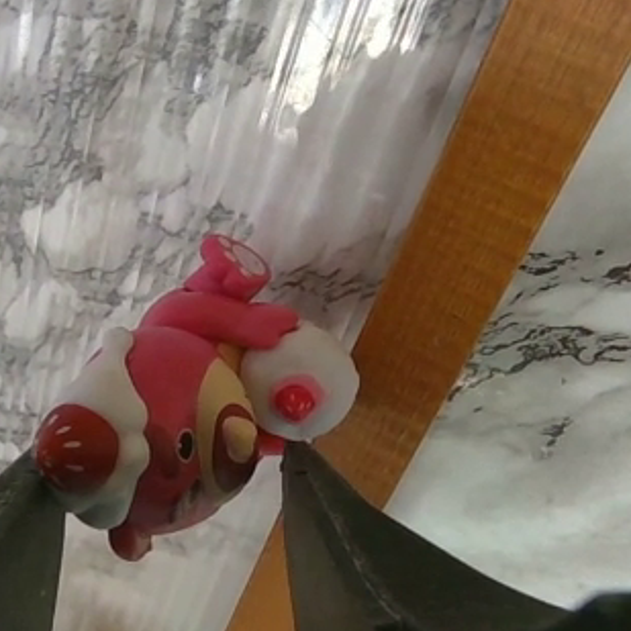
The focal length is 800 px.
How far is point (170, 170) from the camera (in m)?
0.187
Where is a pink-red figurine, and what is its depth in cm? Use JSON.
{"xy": [168, 419], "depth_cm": 12.7}
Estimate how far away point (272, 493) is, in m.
0.210
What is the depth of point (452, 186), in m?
0.132
